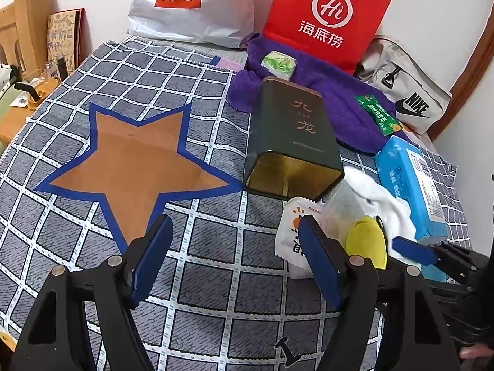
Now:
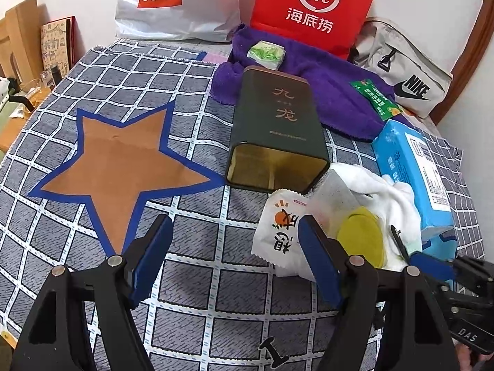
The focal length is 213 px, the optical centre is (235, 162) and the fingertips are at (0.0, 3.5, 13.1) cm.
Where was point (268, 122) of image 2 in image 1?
[290, 133]
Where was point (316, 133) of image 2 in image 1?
[332, 146]
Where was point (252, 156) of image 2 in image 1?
[271, 164]
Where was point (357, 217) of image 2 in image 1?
[362, 224]
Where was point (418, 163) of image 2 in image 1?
[417, 177]
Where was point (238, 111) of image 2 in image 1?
[258, 120]
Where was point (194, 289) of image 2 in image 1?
[214, 291]
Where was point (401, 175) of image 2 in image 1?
[402, 188]
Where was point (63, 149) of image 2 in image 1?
[74, 143]
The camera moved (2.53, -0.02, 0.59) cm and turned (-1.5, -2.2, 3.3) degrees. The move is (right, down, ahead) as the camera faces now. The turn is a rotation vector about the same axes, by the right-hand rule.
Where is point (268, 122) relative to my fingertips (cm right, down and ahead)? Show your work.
In image 1: (290, 133)
Lens distortion: small
Corrected for the turn = (290, 133) rotated by (1.5, 2.2, -3.3) degrees = (297, 124)
Disparity in x = 297 - 268 = 29 px
Pixels from centre = 297 - 235 = 62 px
Depth = (focal length · move right - pixels from centre · move ahead) / disparity = (213 · 2.53 - 62 · 0.59) / 29 = (538.89 - 36.58) / 29 = 502.31 / 29 = 17.3 cm
Right of the camera = (x - centre x) · depth / focal length = (268 - 235) · 17.3 / 213 = 2.7 cm
Down from the camera = (y - centre y) · depth / focal length = (122 - 162) · 17.3 / 213 = -3.2 cm
Offset = (right, down, depth) - fingertips = (2.7, -3.2, 17.3) - (0.0, 3.5, 13.1) = (2.7, -6.7, 4.2) cm
Is that point where the fingertips would close? no
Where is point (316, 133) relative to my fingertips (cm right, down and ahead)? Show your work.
In image 1: (332, 146)
Lens distortion: too large to triangulate
Estimated depth ≈ 16.9 cm
Right of the camera ≈ 6.8 cm
Down from the camera ≈ -2.5 cm
Offset = (right, down, depth) - fingertips = (6.8, -2.5, 16.9) - (0.0, 3.5, 13.1) = (6.8, -6.0, 3.8) cm
Is that point where the fingertips would close? no
